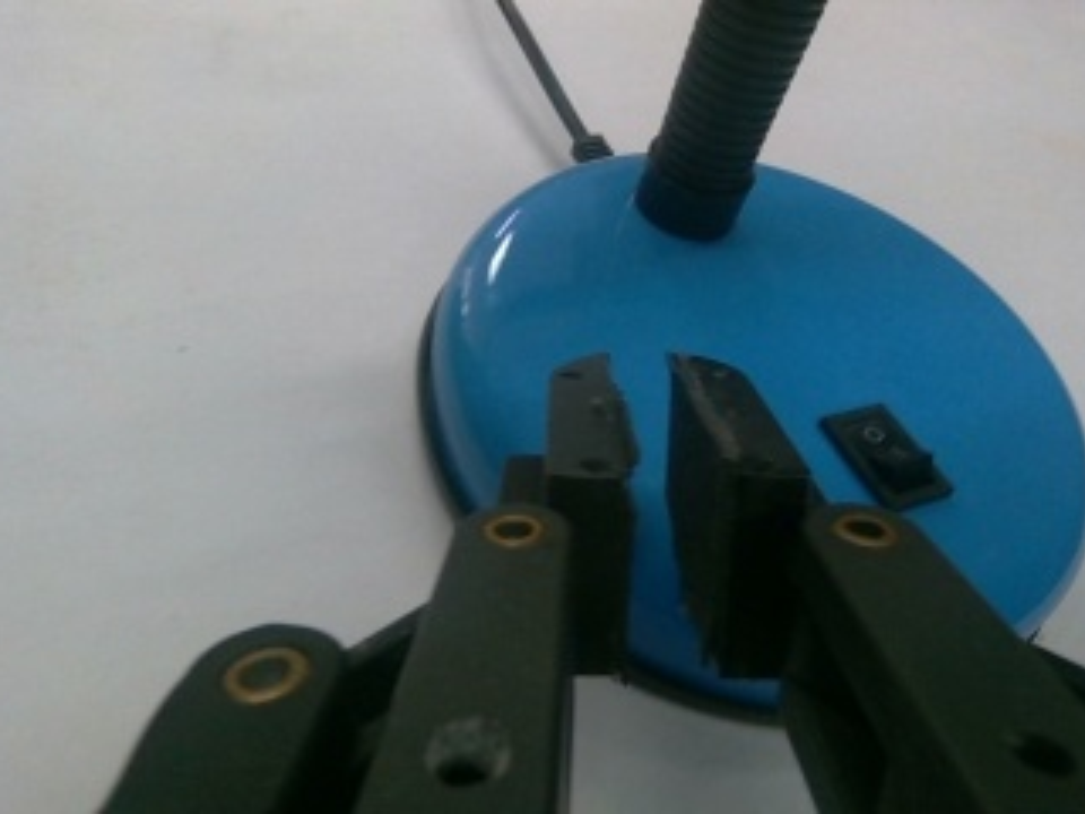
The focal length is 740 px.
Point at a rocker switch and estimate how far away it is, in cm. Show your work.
Pixel: (886, 452)
Opposite edges: (852, 410), (923, 501)
Apparent span = sqrt((923 - 852)^2 + (501 - 410)^2) = 115 px
Physical span: about 1.9 cm
Distance = focal length * physical span / apparent span = 740 * 1.9 / 115 = 12.2 cm
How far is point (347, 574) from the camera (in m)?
0.125
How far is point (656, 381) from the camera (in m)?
0.129
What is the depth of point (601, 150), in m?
0.202
